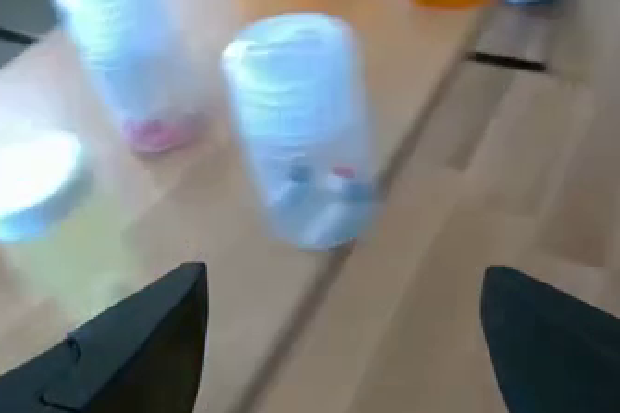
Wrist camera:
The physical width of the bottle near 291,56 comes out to three centimetres.
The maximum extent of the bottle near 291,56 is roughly seven centimetres.
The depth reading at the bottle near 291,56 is fifteen centimetres.
